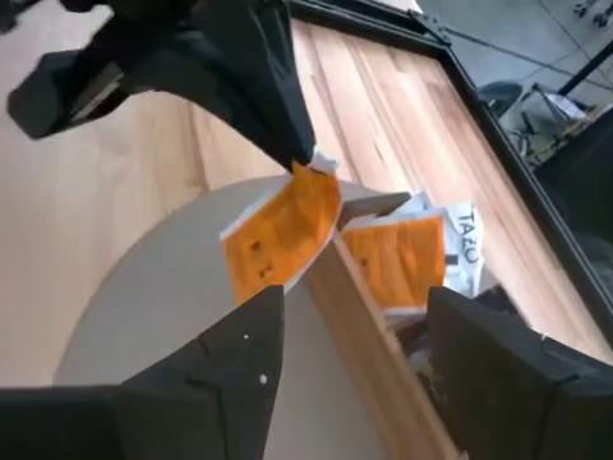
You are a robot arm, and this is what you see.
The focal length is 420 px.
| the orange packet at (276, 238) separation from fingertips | 7 centimetres |
